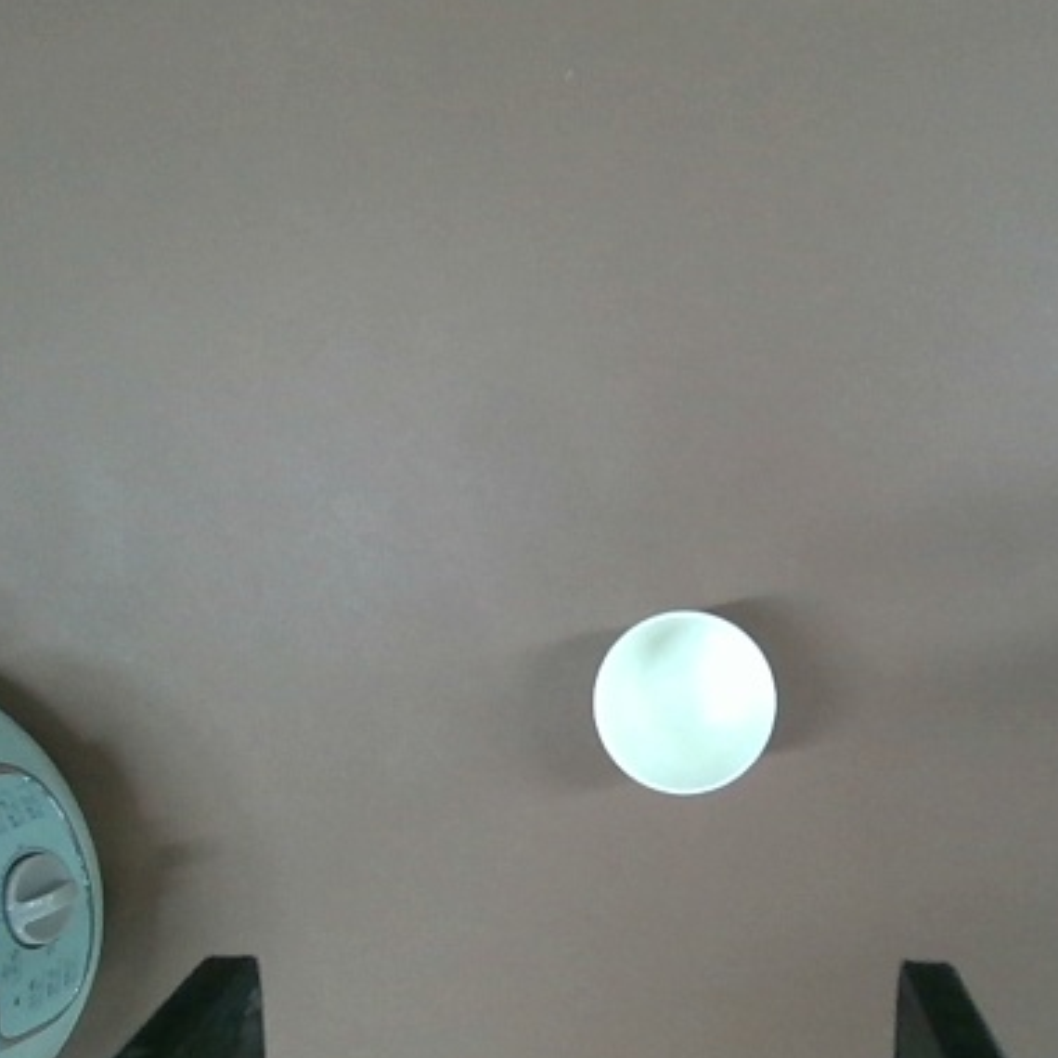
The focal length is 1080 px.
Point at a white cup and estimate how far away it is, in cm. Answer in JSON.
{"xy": [683, 683], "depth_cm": 51.3}
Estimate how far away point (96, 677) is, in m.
0.546
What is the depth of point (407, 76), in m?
0.517
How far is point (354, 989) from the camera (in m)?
0.556
